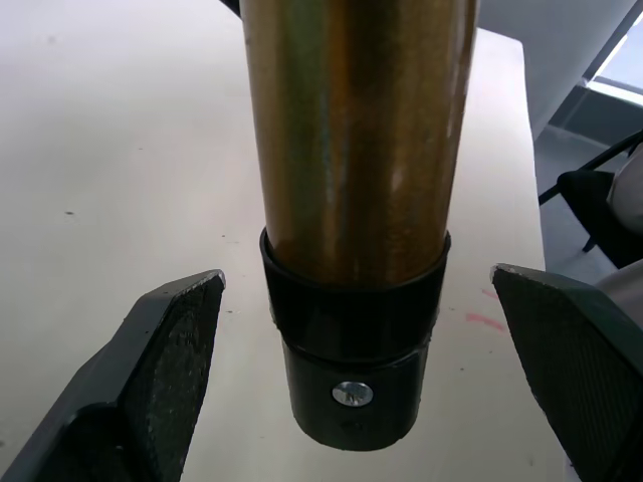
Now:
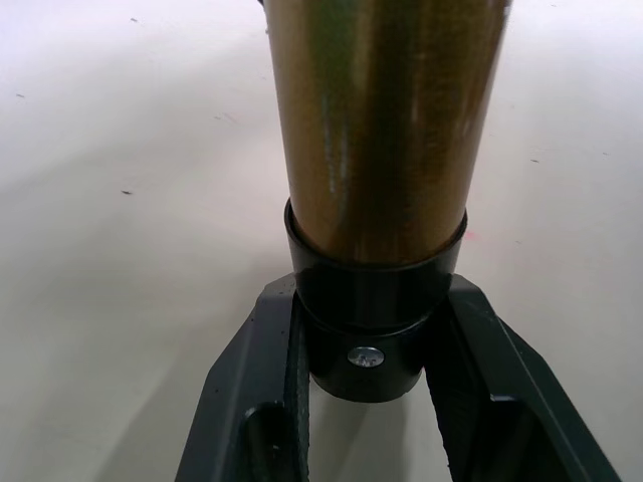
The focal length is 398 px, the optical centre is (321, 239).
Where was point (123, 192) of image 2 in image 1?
[65, 213]
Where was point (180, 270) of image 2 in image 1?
[122, 279]
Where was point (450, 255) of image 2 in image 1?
on the gripper
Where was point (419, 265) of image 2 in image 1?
on the gripper
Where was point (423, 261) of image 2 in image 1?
on the gripper
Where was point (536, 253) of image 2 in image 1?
hidden
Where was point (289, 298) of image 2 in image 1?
on the gripper
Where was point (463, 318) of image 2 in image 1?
on the gripper
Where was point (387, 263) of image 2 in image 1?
on the gripper
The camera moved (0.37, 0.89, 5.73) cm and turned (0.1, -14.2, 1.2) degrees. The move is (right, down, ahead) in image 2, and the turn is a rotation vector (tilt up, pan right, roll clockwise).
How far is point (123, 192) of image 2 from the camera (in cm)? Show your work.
In image 1: (65, 213)
Lens distortion: small
Without the rotation = (65, 213) rotated by (-0.1, 14.2, -1.2) degrees = (187, 220)
Shift in x = 187 - 123 = 64 px
Pixels from centre = 187 - 321 = -134 px
Depth = (focal length * move right - pixels from centre * move ahead) / shift = (398 * 0.37 - (-134) * 5.73) / 64 = (147.26 - (-767.82)) / 64 = 915.08 / 64 = 14.3 cm
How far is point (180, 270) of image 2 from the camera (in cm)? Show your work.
In image 1: (122, 279)
Lens distortion: small
Without the rotation = (122, 279) rotated by (-0.1, 14.2, -1.2) degrees = (235, 279)
Shift in x = 235 - 180 = 55 px
Pixels from centre = 235 - 321 = -86 px
Depth = (focal length * move right - pixels from centre * move ahead) / shift = (398 * 0.37 - (-86) * 5.73) / 55 = (147.26 - (-492.78)) / 55 = 640.04 / 55 = 11.6 cm
